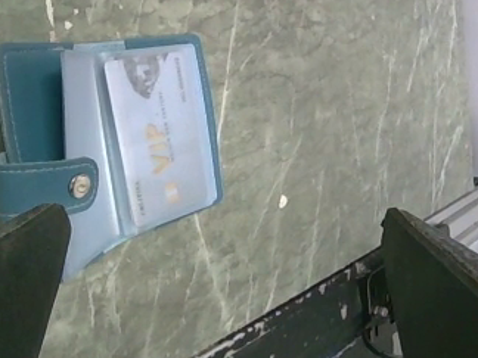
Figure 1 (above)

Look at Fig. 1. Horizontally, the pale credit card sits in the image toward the left.
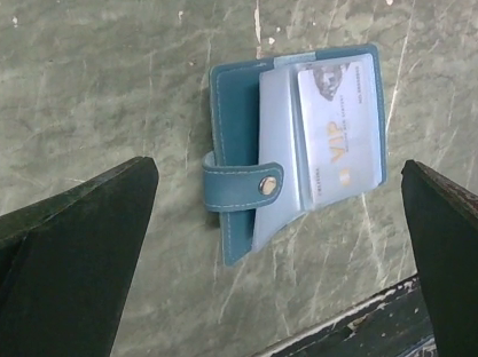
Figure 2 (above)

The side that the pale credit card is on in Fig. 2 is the right.
